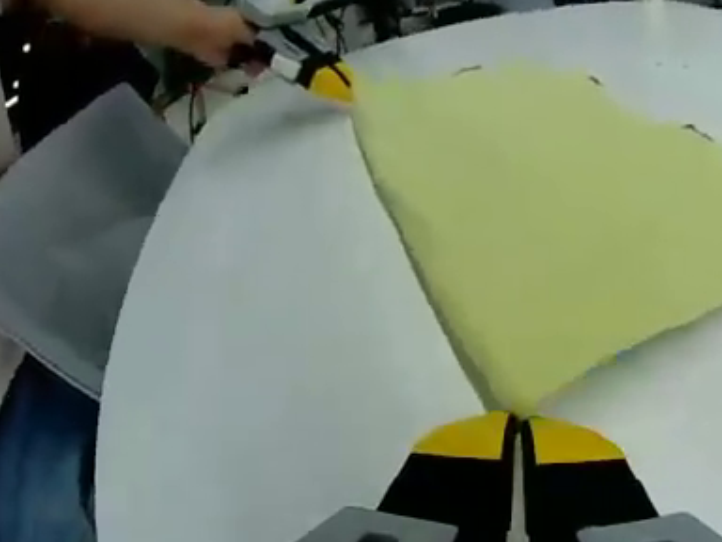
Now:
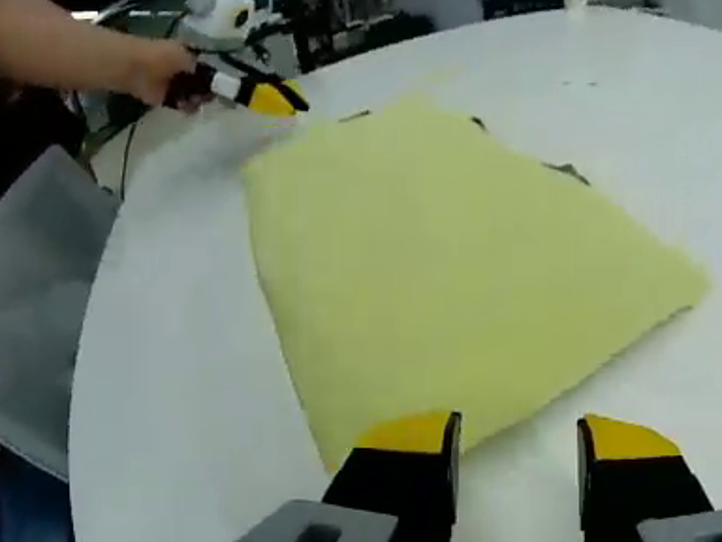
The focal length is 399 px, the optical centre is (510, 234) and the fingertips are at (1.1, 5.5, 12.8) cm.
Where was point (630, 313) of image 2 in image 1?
out of view
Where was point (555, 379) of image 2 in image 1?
[677, 311]
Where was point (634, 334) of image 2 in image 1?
out of view
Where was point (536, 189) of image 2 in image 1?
[660, 144]
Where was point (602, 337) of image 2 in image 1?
out of view
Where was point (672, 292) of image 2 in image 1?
out of view
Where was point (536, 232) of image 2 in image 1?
[668, 177]
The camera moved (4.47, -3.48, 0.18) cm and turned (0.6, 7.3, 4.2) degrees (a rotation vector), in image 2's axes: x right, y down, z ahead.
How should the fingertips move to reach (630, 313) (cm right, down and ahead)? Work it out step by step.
Same point in image 1: out of view, so can't triangulate
Estimated depth ~ 17.9 cm
Right of the camera ~ 5.7 cm
Down from the camera ~ 3.7 cm
Offset = (right, down, depth) - fingertips = (5.7, 3.7, 17.9) - (1.1, 5.5, 12.8) = (4.6, -1.8, 5.1) cm
Would the fingertips close on that exact spot? no
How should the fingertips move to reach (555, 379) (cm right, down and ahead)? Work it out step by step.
Same point in image 1: (677, 311)
Lens distortion: too large to triangulate
Estimated depth ~ 15.8 cm
Right of the camera ~ 1.9 cm
Down from the camera ~ 6.0 cm
Offset = (right, down, depth) - fingertips = (1.9, 6.0, 15.8) - (1.1, 5.5, 12.8) = (0.8, 0.5, 3.0) cm
Would the fingertips close on that exact spot? no
